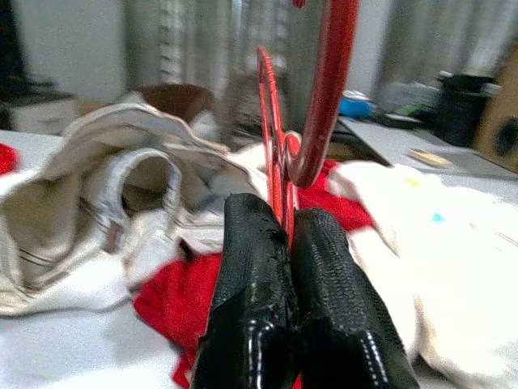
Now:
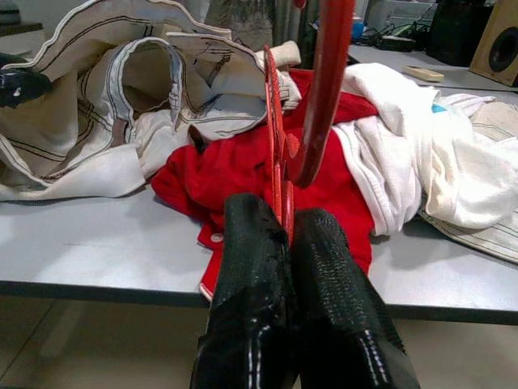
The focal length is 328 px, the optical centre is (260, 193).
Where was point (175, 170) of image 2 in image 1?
[158, 290]
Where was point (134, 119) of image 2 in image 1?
[129, 219]
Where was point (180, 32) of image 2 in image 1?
[181, 143]
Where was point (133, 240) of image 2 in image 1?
[105, 371]
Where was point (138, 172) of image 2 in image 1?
[122, 284]
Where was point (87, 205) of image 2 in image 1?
[65, 319]
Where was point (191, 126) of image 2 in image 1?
[181, 238]
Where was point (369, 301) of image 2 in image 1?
on the gripper
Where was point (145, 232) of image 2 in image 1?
[119, 359]
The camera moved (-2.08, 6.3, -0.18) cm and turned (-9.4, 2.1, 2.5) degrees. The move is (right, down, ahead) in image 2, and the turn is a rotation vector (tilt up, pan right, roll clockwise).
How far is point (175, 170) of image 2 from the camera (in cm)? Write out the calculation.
Match in image 1: (158, 290)
Lens distortion: small
Without the rotation = (158, 290) rotated by (9.4, -2.1, -2.5) degrees = (152, 239)
Shift in y = 239 − 170 = 69 px
Pixels from centre = 239 − 193 = 46 px
Depth = (focal length × move down − pixels from centre × move ahead) / shift = (328 × 6.3 − 46 × (-0.18)) / 69 = (2066.4 − (-8.28)) / 69 = 2074.68 / 69 = 30.1 cm
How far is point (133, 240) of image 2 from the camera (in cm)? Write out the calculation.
Match in image 1: (105, 371)
Lens distortion: small
Without the rotation = (105, 371) rotated by (9.4, -2.1, -2.5) degrees = (108, 315)
Shift in y = 315 − 240 = 75 px
Pixels from centre = 315 − 193 = 122 px
Depth = (focal length × move down − pixels from centre × move ahead) / shift = (328 × 6.3 − 122 × (-0.18)) / 75 = (2066.4 − (-21.96)) / 75 = 2088.36 / 75 = 27.8 cm
